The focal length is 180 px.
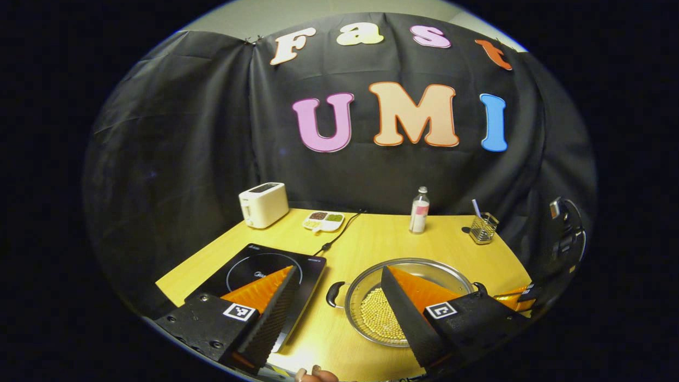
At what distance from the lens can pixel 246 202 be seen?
0.617 metres

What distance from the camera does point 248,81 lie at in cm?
69.8

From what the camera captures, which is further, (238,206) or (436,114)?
(238,206)

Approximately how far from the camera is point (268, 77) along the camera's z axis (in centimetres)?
69.4

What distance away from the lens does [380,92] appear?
580 millimetres

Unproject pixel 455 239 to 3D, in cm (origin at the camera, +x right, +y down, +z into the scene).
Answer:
(40.6, 19.0, 48.9)

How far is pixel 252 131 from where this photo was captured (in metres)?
0.821

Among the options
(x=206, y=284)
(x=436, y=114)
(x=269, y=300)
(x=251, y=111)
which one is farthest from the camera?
(x=251, y=111)

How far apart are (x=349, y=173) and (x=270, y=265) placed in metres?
0.531

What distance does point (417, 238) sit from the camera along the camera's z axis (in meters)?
0.535

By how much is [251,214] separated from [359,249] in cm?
44.1

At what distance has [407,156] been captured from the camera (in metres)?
0.647

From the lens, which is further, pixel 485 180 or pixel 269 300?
pixel 485 180

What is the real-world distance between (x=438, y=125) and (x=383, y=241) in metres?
0.533

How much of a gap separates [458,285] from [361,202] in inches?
22.75

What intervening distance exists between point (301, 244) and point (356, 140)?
50.2 centimetres

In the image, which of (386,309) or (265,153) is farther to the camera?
(265,153)

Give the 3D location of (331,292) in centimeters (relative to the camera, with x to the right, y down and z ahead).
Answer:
(-1.5, 21.6, 27.4)

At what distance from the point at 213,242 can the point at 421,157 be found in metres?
0.920

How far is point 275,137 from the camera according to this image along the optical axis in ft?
2.665

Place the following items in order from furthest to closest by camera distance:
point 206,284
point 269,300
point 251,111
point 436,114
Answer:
point 251,111 → point 436,114 → point 206,284 → point 269,300

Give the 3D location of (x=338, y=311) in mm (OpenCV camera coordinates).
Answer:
(-2, 288, 285)

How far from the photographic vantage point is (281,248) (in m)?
0.531
